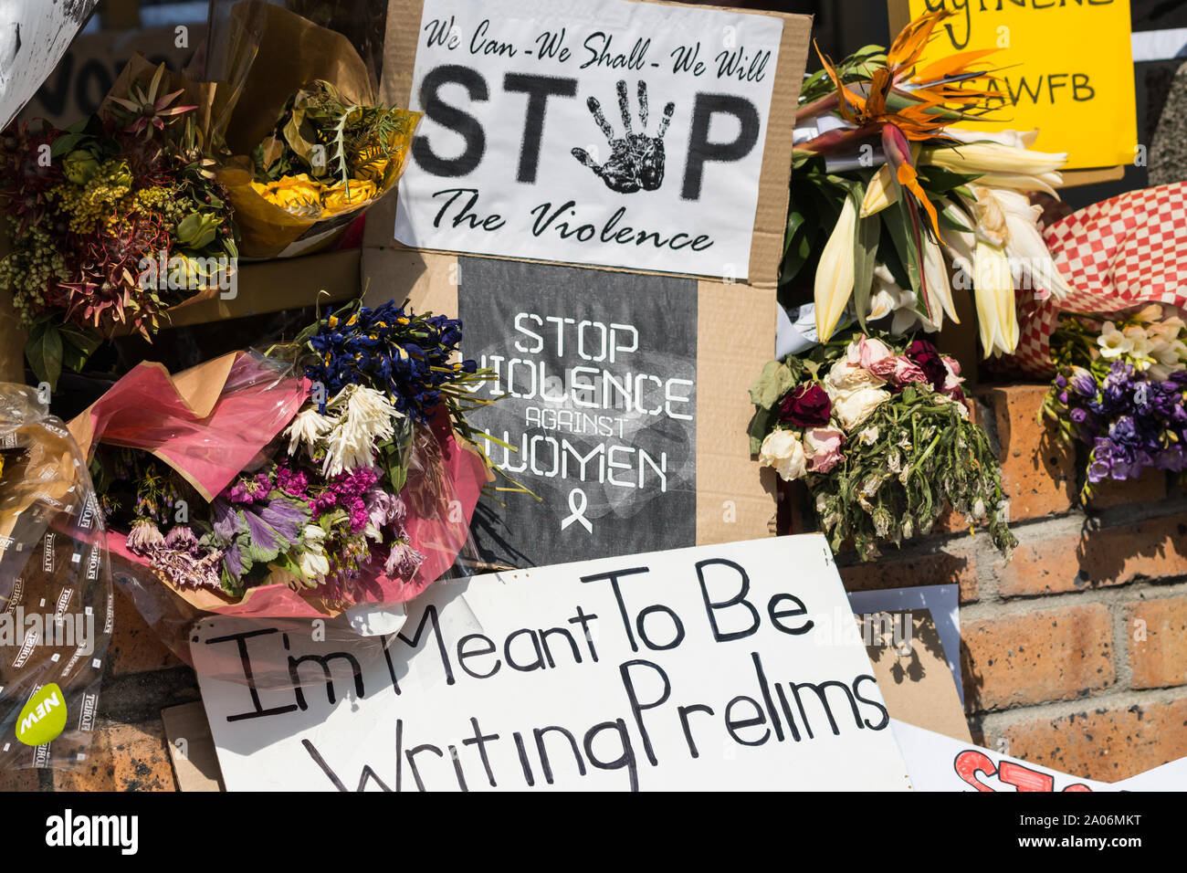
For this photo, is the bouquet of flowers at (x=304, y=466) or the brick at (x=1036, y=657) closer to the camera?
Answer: bouquet of flowers
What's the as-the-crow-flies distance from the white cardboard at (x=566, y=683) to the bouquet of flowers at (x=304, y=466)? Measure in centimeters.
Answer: 25.9
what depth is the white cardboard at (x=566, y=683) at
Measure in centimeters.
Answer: 120.7
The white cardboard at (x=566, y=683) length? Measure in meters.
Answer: 0.493
